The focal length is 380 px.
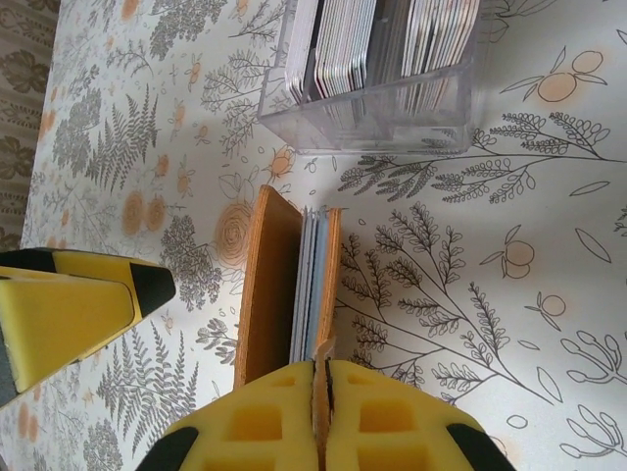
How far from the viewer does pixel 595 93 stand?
127mm

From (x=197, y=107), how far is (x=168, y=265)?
0.121m

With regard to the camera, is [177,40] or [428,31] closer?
[428,31]

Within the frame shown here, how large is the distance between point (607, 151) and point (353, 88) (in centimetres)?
8.5

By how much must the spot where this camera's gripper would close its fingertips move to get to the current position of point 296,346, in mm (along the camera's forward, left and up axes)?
(36, 8, -2)

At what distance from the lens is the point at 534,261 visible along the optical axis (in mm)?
132

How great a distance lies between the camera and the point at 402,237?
0.166m

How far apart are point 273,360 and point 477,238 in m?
0.088

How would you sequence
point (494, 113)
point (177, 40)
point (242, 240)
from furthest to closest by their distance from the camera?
point (177, 40)
point (242, 240)
point (494, 113)

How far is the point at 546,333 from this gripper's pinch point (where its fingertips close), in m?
0.083

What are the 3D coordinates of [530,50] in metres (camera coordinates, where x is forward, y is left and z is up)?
(0.141, -0.080, 0.069)

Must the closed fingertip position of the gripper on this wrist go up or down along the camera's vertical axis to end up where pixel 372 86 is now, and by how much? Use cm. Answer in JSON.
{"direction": "up", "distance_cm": 8.1}

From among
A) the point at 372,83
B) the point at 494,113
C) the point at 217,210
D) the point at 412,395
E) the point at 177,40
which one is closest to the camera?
the point at 412,395

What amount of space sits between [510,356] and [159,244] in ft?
0.840

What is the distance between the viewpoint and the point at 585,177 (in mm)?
126

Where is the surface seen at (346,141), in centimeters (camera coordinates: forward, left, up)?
(17.2, -1.3, 4.2)

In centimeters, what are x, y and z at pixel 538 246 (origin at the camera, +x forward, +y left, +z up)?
(13.2, -7.7, -0.4)

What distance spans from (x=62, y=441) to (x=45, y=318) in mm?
351

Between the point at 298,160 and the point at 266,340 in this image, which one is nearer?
the point at 266,340

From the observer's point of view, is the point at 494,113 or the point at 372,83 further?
the point at 494,113

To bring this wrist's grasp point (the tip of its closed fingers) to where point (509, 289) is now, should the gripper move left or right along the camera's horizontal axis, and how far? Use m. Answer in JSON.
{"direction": "right", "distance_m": 0.068}

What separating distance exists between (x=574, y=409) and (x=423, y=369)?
0.051m

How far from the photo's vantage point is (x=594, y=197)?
0.124 metres

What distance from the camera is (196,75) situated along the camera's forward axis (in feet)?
0.966

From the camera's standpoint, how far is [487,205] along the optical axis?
0.475 ft

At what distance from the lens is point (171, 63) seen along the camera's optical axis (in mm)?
323

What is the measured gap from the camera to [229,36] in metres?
0.272
